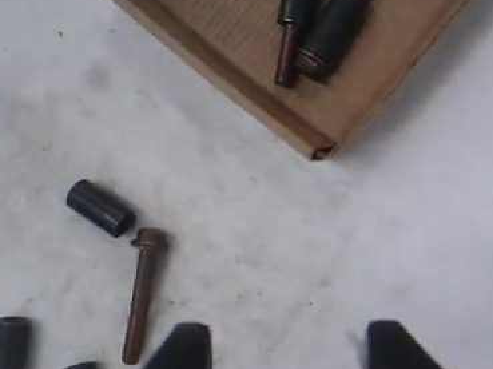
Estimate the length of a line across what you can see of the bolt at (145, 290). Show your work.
Actual size ≈ 7.1 cm
Opposite edges: (139, 357), (151, 228)
Apparent size = √((151 − 139)² + (357 − 228)²) = 130 px
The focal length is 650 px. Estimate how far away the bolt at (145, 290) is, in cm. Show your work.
Depth = focal length × actual size / apparent size = 650 × 7.1 / 130 = 35.5 cm
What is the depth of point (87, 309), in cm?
36.5
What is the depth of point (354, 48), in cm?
33.6
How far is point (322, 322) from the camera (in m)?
0.34
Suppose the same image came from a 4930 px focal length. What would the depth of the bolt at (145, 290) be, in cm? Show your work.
Depth = focal length × actual size / apparent size = 4930 × 7.1 / 130 = 269.3 cm
